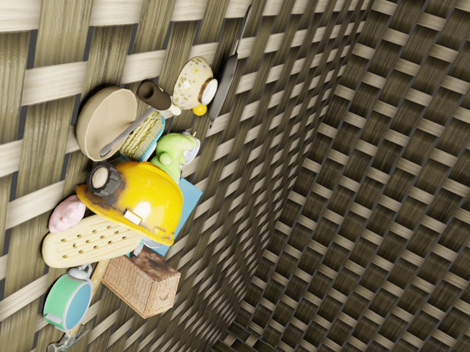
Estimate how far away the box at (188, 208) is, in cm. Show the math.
Edges: (193, 184), (152, 250)
Real size across the view ≈ 23.7 cm
Apparent size = √((193 - 152)² + (250 - 184)²) = 78 px
Focal length ≈ 480 px
Depth = focal length × real size / apparent size = 480 × 23.7 / 78 = 145.8 cm
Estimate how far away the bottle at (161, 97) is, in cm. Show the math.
Edges: (139, 85), (179, 114)
Real size across the view ≈ 11.5 cm
Apparent size = √((179 - 139)² + (114 - 85)²) = 49 px
Depth = focal length × real size / apparent size = 480 × 11.5 / 49 = 112.7 cm
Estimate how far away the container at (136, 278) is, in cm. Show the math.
Edges: (114, 258), (172, 307)
Real size across the view ≈ 20.4 cm
Apparent size = √((172 - 114)² + (307 - 258)²) = 76 px
Depth = focal length × real size / apparent size = 480 × 20.4 / 76 = 128.8 cm
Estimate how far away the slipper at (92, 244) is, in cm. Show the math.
Edges: (42, 257), (141, 235)
Real size across the view ≈ 23.0 cm
Apparent size = √((141 - 42)² + (257 - 235)²) = 101 px
Depth = focal length × real size / apparent size = 480 × 23.0 / 101 = 109.3 cm
